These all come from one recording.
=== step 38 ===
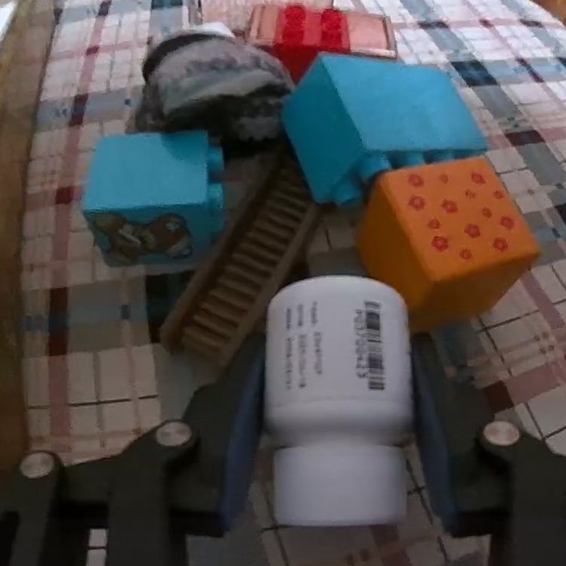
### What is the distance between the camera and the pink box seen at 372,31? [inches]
8.7

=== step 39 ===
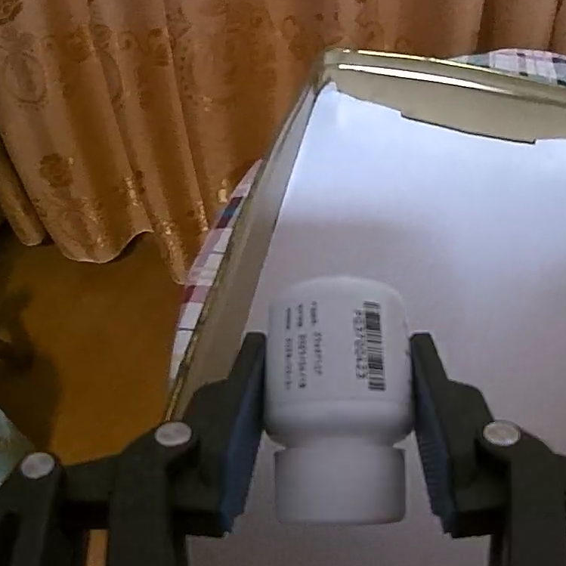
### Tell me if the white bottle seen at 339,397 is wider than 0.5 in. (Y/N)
Y

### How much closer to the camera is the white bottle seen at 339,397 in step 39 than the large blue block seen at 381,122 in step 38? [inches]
1.8

